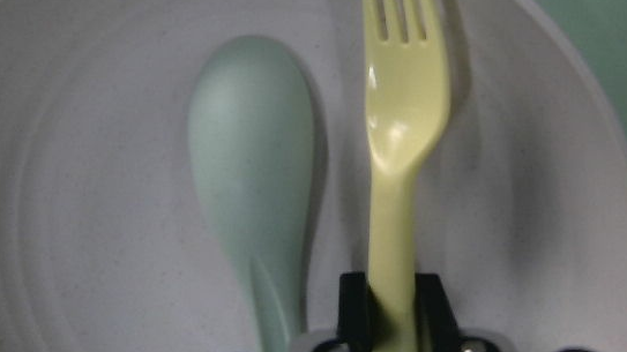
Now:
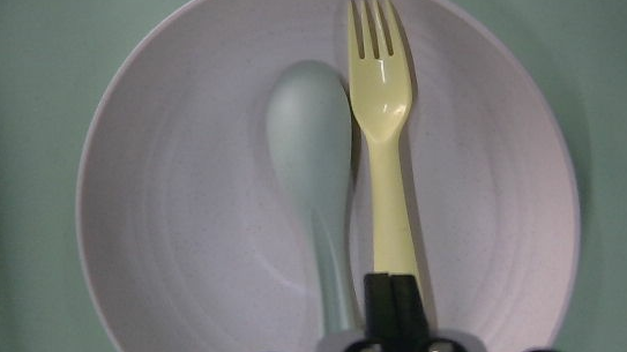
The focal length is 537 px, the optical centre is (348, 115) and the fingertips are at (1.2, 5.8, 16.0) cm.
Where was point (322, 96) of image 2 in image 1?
[270, 92]
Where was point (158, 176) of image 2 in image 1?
[35, 194]
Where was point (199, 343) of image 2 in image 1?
out of view
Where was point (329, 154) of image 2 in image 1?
[278, 178]
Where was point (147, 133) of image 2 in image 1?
[14, 133]
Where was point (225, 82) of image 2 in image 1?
[130, 64]
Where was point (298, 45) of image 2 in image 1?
[238, 14]
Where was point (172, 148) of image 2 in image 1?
[54, 155]
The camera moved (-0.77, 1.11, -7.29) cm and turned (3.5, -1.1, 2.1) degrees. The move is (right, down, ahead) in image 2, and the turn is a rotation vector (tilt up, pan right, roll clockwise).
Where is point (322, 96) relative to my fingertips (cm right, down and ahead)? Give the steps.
Same point in image 1: (270, 92)
Lens distortion: small
Without the rotation = (270, 92) rotated by (-3.5, 1.1, -2.1) degrees = (280, 128)
Disparity in x = 280 - 322 = -42 px
Pixels from centre = 280 - 348 = -68 px
Depth = (focal length · move right - pixels from centre · move ahead) / disparity = (537 · (-0.77) - (-68) · (-7.29)) / (-42) = (-413.49 - 495.72) / (-42) = -909.21 / (-42) = 21.6 cm
Right of the camera = (x - centre x) · depth / focal length = (322 - 348) · 21.6 / 537 = -1.0 cm
Down from the camera = (y - centre y) · depth / focal length = (96 - 115) · 21.6 / 537 = -0.8 cm
From the fingertips = (right, down, depth) - fingertips = (-1.0, -0.8, 21.6) - (1.2, 5.8, 16.0) = (-2.2, -6.6, 5.6) cm
Between the fingers? no
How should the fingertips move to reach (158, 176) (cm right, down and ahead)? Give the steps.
Same point in image 1: (35, 194)
Lens distortion: small
Without the rotation = (35, 194) rotated by (-3.5, 1.1, -2.1) degrees = (49, 238)
Disparity in x = 49 - 158 = -109 px
Pixels from centre = 49 - 348 = -299 px
Depth = (focal length · move right - pixels from centre · move ahead) / disparity = (537 · (-0.77) - (-299) · (-7.29)) / (-109) = (-413.49 - 2179.71) / (-109) = -2593.2 / (-109) = 23.8 cm
Right of the camera = (x - centre x) · depth / focal length = (158 - 348) · 23.8 / 537 = -8.4 cm
Down from the camera = (y - centre y) · depth / focal length = (176 - 115) · 23.8 / 537 = 2.7 cm
From the fingertips = (right, down, depth) - fingertips = (-8.4, 2.7, 23.8) - (1.2, 5.8, 16.0) = (-9.6, -3.1, 7.8) cm
Between the fingers? no
